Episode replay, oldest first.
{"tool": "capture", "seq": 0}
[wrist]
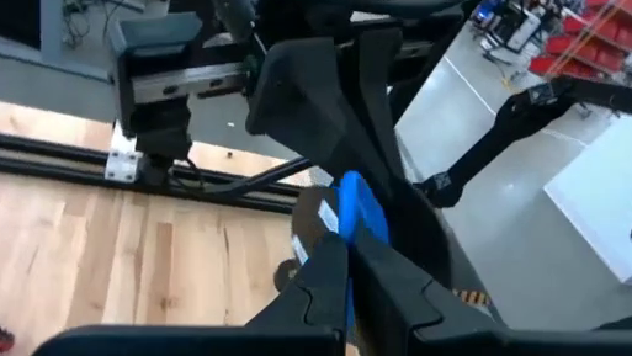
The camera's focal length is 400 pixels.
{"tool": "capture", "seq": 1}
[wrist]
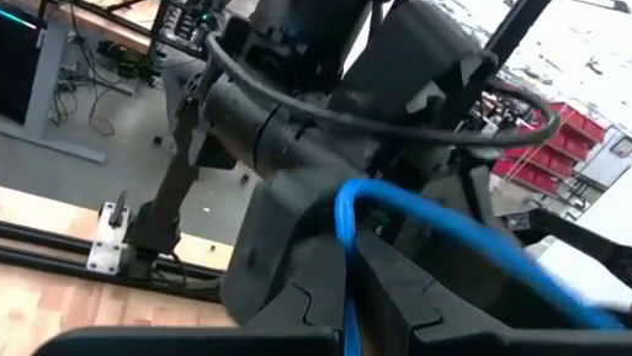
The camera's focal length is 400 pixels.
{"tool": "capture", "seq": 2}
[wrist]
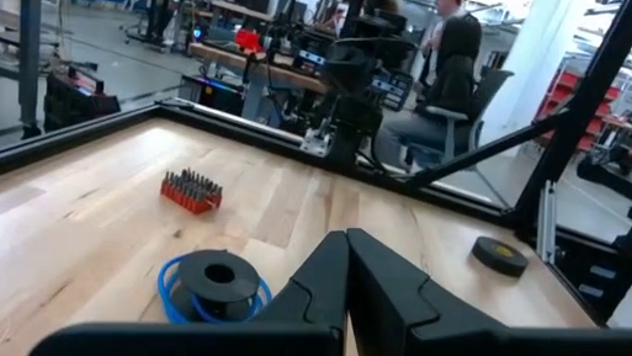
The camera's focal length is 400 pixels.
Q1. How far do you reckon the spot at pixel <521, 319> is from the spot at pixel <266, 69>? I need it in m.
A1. 1.90

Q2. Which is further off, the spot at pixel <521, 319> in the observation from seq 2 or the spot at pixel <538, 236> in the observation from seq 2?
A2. spot at pixel <538, 236> in the observation from seq 2

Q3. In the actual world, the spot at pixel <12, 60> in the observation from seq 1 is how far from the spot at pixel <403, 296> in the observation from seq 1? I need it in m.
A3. 2.48

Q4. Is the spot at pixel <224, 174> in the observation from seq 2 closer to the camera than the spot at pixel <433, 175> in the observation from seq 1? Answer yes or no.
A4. no

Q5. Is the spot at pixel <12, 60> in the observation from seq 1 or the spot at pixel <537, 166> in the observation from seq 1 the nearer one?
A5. spot at pixel <12, 60> in the observation from seq 1

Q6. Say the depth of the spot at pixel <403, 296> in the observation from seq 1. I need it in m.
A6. 0.07

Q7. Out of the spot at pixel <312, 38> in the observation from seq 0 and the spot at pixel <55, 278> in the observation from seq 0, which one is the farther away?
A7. spot at pixel <55, 278> in the observation from seq 0

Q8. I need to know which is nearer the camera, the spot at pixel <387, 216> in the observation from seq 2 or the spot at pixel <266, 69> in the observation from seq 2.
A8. spot at pixel <387, 216> in the observation from seq 2

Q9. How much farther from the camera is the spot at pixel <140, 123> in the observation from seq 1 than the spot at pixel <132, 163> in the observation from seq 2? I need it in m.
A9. 2.15

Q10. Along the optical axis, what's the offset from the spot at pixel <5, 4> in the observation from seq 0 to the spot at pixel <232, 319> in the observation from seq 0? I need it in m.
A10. -1.29

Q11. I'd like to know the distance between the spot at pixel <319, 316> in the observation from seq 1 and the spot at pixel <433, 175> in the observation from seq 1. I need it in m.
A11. 0.14

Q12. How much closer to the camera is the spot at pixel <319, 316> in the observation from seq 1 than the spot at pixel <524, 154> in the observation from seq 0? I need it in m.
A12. 3.96

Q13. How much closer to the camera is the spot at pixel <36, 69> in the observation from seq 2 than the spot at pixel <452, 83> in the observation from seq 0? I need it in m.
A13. 2.64

